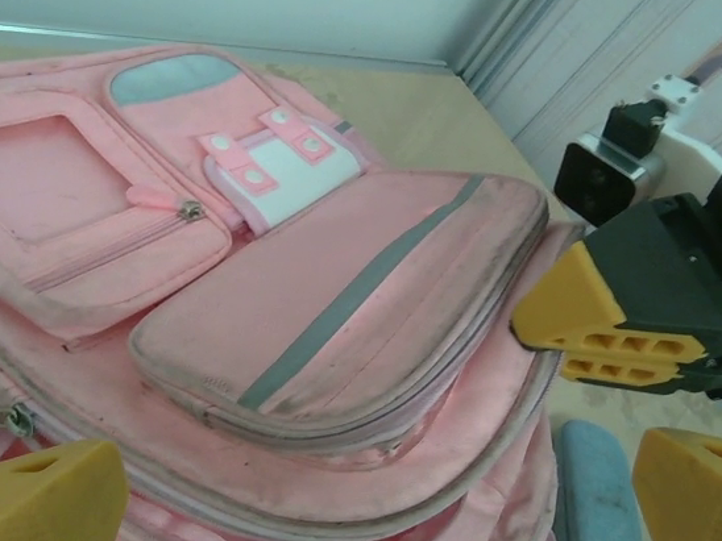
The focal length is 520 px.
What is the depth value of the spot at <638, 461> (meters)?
0.090 m
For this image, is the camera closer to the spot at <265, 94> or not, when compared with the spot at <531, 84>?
yes
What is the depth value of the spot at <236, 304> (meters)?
0.250 m
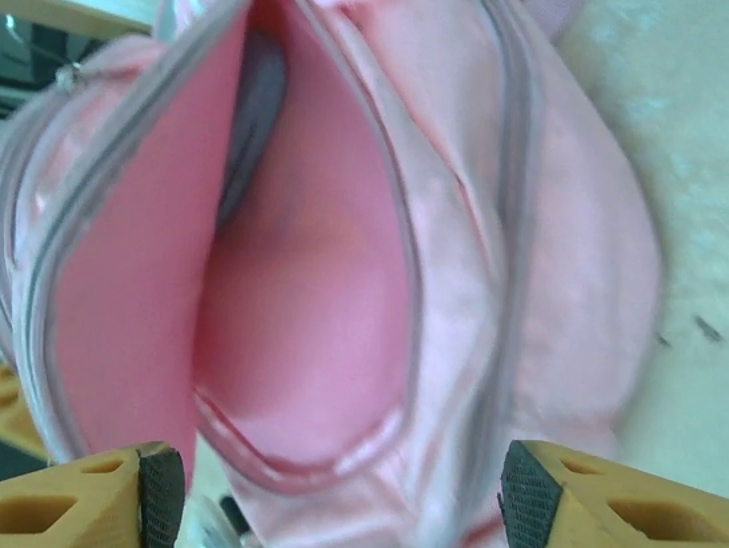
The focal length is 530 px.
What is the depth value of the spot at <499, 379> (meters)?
0.194 m
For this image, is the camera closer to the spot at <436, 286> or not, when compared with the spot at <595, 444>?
yes
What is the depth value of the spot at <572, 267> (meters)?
0.199 m
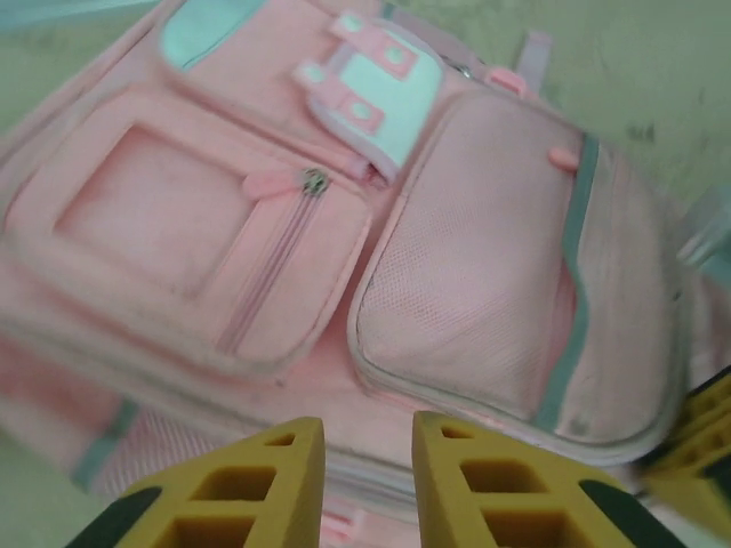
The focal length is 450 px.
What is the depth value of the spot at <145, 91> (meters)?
0.252 m
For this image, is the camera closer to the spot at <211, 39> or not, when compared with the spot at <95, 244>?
no
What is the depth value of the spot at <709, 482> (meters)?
0.161 m
